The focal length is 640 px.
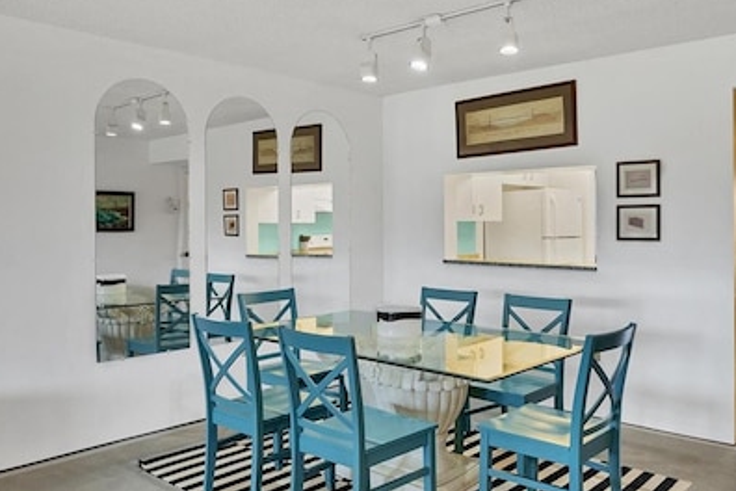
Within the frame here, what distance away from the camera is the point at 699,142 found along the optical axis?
3845 millimetres

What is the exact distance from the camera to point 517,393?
3.23 meters

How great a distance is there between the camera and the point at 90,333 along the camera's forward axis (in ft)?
12.9

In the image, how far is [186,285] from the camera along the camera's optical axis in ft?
14.5

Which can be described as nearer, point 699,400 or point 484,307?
point 699,400

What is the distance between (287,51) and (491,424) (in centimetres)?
270

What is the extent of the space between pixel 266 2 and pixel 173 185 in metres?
1.58

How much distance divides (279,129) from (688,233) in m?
2.99

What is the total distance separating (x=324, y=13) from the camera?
11.2ft

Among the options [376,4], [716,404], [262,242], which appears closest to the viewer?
[376,4]

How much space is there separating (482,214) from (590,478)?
2.28 meters

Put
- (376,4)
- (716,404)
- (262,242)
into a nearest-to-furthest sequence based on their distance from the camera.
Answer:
(376,4)
(716,404)
(262,242)

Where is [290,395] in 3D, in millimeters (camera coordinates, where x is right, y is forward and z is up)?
(-327, 2794, -644)

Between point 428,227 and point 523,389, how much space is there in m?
2.30

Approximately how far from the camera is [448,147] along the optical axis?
520 cm

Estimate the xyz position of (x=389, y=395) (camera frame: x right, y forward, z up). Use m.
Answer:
(0.12, 3.38, -0.79)

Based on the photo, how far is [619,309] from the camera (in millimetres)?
4253

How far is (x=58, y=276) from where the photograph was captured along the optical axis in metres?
3.80

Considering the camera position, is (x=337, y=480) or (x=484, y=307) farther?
(x=484, y=307)

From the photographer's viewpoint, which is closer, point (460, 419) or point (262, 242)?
point (460, 419)

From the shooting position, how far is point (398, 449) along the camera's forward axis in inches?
105

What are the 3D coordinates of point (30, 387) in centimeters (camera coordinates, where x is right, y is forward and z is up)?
(-187, 369, -79)

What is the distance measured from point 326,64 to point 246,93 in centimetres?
63
